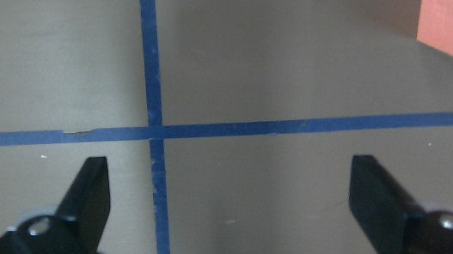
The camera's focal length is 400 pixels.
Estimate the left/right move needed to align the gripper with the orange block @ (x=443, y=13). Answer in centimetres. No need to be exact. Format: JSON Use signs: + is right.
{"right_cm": 13}
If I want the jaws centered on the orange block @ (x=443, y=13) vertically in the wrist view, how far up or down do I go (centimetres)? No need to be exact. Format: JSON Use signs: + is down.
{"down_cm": -5}
